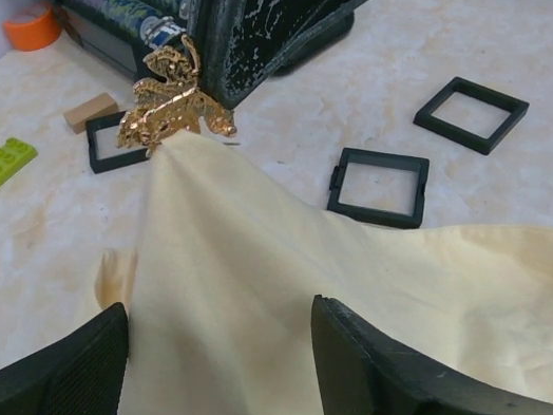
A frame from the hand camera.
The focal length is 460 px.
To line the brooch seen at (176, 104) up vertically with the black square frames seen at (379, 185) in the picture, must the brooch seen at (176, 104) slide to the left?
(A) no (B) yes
A
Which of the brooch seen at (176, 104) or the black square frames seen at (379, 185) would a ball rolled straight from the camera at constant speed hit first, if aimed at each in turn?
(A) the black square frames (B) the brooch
B
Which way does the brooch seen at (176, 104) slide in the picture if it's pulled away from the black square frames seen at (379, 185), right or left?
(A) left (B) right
A
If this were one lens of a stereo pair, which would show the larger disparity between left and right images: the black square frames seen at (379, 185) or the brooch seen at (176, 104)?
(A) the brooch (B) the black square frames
A
